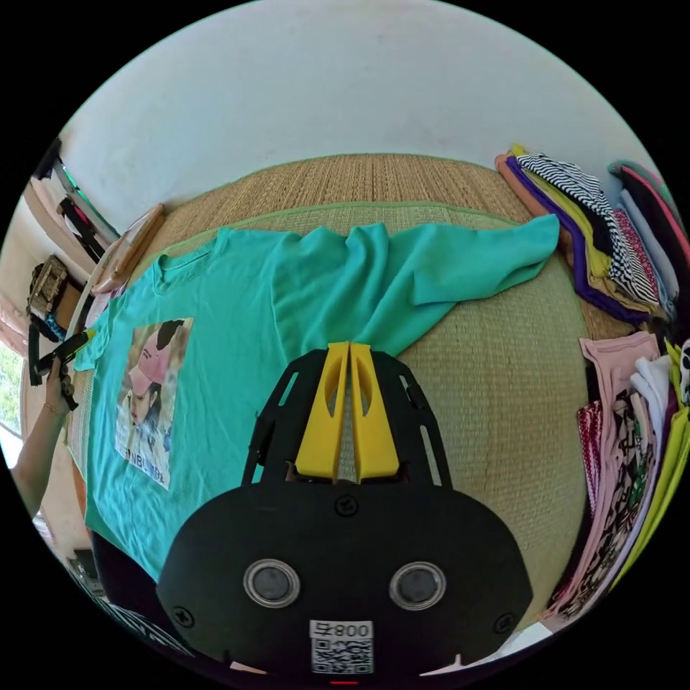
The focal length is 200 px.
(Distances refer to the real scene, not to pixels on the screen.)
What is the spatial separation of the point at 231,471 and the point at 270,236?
0.538 m

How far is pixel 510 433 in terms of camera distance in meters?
0.247

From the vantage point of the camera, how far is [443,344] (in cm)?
31.3

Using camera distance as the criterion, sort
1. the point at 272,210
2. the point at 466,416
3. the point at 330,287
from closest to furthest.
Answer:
the point at 466,416 < the point at 330,287 < the point at 272,210

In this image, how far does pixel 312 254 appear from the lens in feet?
1.250

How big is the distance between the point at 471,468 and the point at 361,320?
0.990 feet

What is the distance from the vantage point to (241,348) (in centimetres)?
36.5

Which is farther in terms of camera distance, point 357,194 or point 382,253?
point 357,194

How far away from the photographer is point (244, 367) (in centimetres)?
35.0

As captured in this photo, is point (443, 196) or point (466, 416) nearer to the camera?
point (466, 416)

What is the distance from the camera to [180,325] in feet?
1.362

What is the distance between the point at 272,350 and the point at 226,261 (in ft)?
1.075

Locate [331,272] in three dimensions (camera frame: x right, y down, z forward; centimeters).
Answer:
(-3.0, -15.6, 38.2)

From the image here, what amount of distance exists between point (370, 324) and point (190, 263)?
61.8 centimetres

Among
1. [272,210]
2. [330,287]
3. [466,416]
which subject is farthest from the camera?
[272,210]

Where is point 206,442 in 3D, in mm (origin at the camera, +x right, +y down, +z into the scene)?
(-272, 178, 312)

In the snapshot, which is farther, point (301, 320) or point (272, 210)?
point (272, 210)

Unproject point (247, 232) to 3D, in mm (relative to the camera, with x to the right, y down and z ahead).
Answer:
(-277, -331, 468)

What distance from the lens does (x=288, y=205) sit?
0.525 meters

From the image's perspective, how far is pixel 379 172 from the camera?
0.535 meters

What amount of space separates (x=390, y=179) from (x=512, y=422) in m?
0.743

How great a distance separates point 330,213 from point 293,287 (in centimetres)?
27.3

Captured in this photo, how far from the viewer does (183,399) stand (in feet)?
1.139
